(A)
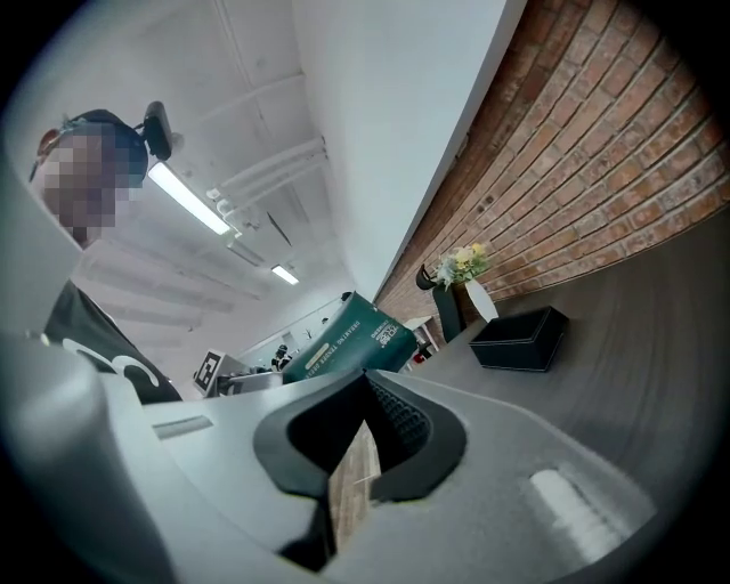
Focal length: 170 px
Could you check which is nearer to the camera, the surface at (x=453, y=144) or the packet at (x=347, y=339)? The packet at (x=347, y=339) is closest.
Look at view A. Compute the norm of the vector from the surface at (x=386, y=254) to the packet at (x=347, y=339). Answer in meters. Roughly 1.554 m.
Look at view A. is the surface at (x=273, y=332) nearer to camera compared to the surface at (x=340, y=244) nope
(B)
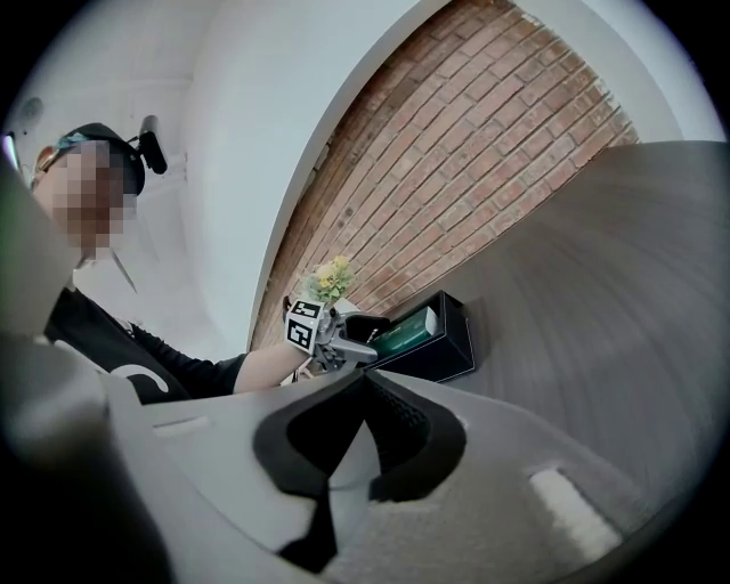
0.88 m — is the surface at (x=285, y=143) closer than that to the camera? yep
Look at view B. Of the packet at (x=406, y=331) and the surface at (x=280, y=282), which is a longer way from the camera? The surface at (x=280, y=282) is further away.
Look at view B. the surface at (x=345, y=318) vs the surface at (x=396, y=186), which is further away The surface at (x=396, y=186) is more distant.
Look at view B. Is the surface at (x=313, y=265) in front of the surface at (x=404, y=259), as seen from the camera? nope
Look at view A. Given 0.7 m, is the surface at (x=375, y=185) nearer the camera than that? nope
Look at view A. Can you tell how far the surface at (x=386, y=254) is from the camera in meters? It's 1.657 m away.
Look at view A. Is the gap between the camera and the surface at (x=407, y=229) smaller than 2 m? yep
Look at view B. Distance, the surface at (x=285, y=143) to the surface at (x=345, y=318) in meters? That's roughly 0.647 m.
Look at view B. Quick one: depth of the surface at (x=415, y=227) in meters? Its depth is about 0.578 m.
